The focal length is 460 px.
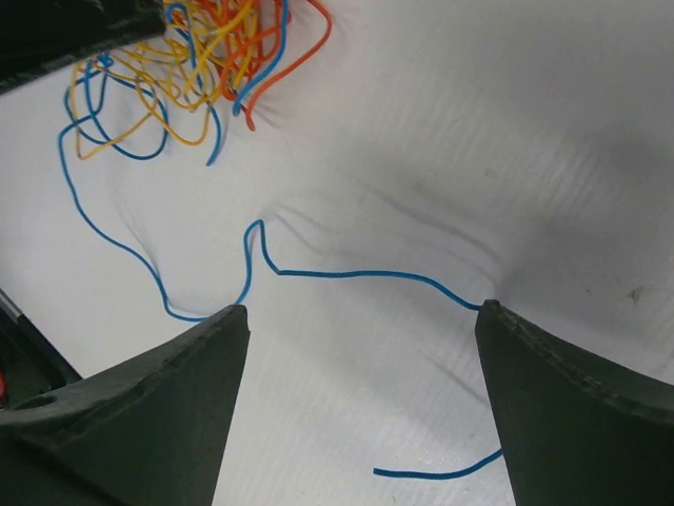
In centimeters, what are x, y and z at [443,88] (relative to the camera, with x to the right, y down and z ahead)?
(3.6, -5.6, 15.2)

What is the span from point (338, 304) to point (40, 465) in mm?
139

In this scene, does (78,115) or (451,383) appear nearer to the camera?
(451,383)

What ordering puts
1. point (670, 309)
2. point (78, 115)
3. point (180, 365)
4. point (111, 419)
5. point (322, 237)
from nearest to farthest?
point (111, 419) < point (180, 365) < point (670, 309) < point (322, 237) < point (78, 115)

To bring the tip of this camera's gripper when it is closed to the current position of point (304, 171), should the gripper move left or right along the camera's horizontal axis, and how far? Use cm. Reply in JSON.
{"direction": "left", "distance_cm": 2.0}

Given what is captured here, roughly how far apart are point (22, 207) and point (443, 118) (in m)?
0.282

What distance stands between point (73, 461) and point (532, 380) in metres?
0.087

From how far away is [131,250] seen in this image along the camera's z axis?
254 millimetres

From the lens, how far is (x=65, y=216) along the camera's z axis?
280 millimetres

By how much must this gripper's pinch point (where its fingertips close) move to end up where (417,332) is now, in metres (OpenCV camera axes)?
(0.024, 0.013, 0.025)

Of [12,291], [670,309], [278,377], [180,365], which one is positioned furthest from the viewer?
[12,291]

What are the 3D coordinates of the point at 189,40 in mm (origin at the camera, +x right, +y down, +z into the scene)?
(-64, -92, 199)

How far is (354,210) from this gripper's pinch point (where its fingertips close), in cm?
4.5

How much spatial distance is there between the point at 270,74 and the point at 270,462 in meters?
0.183

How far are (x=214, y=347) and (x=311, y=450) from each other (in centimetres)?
12.0

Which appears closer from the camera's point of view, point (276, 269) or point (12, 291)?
point (276, 269)

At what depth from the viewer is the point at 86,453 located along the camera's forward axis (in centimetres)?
6.6

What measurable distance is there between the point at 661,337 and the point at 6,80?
0.198m

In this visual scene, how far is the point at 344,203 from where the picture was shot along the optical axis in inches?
7.09

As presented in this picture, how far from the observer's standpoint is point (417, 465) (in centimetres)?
18.5

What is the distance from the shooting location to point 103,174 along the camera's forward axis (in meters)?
0.253

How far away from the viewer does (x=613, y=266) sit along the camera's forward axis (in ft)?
0.444

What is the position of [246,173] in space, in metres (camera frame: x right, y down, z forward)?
(-0.040, -0.035, 0.203)

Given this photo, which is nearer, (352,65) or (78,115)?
(352,65)

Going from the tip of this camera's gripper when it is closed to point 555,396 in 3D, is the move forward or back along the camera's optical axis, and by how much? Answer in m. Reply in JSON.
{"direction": "back", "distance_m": 0.063}

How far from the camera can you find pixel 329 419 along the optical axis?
0.205 metres

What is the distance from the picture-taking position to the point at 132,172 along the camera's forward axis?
0.791 ft
